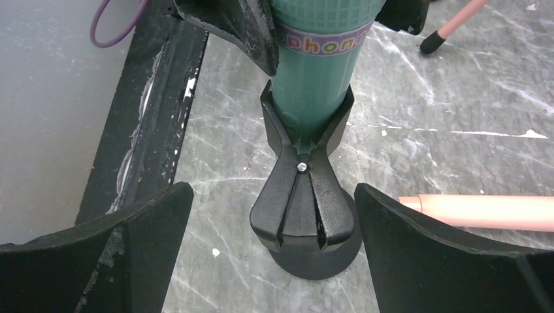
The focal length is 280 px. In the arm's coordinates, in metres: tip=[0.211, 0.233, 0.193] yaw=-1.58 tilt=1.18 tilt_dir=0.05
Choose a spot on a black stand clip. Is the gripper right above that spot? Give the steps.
Black stand clip: pixel (301, 196)
Spot straight below the gripper: (299, 220)
Offset right in the image ~ 0.018 m
Offset up in the image ~ -0.009 m (as if seen from straight overhead; perspective puts the point's pixel above the landing spot)
Image right, in the arm's axes = (cos(yaw), sin(yaw)) = (cos(-1.58), sin(-1.58)) = (-0.009, -1.000)
Image up, in the arm's axes = (-sin(yaw), cos(yaw)) = (1.000, -0.009)
Move = offset right * image right + offset up * image up = 0.018 * (-0.009, -1.000) + (-0.009) * (1.000, -0.009) = (-0.009, -0.018) m
New position = tip + move = (0.211, 0.233) + (-0.009, -0.018) = (0.202, 0.215) m
Distance to move = sqrt((-0.009)**2 + (-0.018)**2) = 0.02012 m
Lined up (within 0.02 m)? 0.02012 >= 0.02, so no
